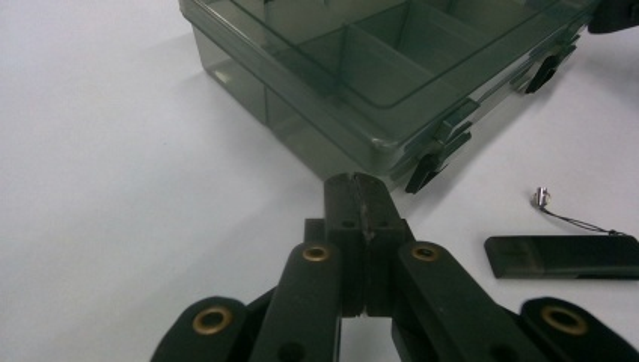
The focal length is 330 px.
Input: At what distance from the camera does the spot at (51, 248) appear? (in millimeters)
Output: Somewhere near 118 millimeters.
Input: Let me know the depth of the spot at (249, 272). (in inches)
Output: Maybe 4.7 inches.
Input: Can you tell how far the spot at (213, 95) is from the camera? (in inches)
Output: Maybe 6.8 inches.
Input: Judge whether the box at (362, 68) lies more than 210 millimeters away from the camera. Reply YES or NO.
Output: NO.
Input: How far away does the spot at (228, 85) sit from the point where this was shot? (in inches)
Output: Approximately 6.6 inches.
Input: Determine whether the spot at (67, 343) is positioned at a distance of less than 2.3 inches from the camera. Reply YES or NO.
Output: NO.
